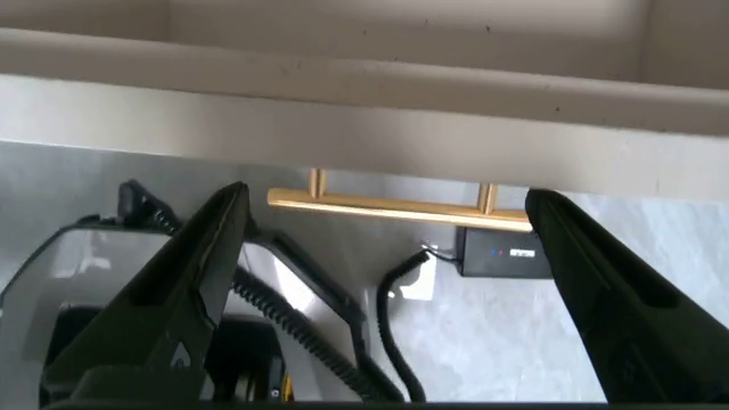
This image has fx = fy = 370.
Q: Need depth of the point at (336, 41) from the camera.
A: ~10.3in
Q: Tell me if the point at (475, 278) is beyond 15in from the camera.
A: yep
Q: is the point at (243, 283) further away than 10in from cam
A: yep
Q: From the camera, how far is the point at (317, 288)?
A: ~17.0in
